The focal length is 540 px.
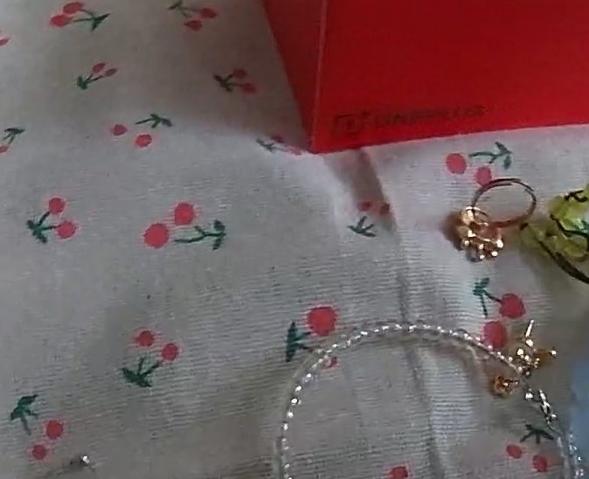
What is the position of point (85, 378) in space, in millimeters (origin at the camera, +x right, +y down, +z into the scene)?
(-46, 28, 131)

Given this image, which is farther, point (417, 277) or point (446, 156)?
point (446, 156)

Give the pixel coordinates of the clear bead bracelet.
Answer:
(429, 466)

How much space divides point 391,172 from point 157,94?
6.7 cm

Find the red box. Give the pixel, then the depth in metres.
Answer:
(560,38), 0.147 metres

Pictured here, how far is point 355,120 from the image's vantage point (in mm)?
160

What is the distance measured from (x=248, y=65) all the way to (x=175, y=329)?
0.280 ft

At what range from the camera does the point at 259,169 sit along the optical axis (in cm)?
15.9

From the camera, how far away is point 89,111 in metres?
0.17

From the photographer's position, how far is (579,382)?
0.13 meters

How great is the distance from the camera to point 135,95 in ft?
0.56

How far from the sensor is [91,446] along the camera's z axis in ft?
0.41

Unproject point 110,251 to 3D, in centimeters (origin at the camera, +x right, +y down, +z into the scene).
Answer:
(-4.3, 0.2, 14.7)

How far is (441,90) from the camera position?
0.16 meters

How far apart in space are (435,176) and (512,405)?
62mm

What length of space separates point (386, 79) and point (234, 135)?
41mm

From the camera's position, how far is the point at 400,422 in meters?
0.13

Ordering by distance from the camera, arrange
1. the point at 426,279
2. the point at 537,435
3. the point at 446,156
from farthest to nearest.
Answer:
1. the point at 446,156
2. the point at 426,279
3. the point at 537,435
